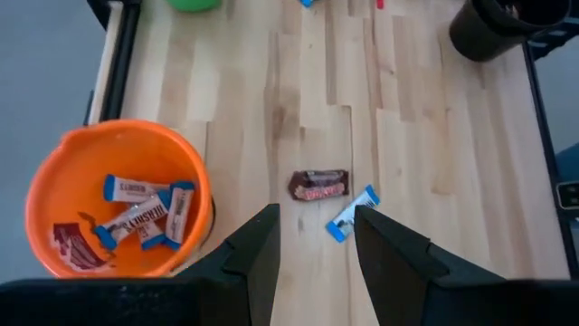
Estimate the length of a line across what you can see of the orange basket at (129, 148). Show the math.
Actual size ≈ 16.7 cm
Edges: (27, 199), (210, 197)
Apparent size = √((210 - 27)² + (199 - 197)²) = 183 px
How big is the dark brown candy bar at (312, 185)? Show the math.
Actual size ≈ 8.9 cm
Edges: (288, 186), (347, 184)
Apparent size = √((347 - 288)² + (186 - 184)²) = 59 px
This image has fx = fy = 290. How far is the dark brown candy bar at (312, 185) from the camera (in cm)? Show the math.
Depth = focal length · actual size / apparent size = 290 · 8.9 / 59 = 43.7 cm
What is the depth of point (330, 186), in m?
0.43
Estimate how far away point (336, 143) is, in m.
0.47
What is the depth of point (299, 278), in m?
0.41
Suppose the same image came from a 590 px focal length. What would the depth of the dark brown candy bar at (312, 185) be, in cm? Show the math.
Depth = focal length · actual size / apparent size = 590 · 8.9 / 59 = 89.0 cm
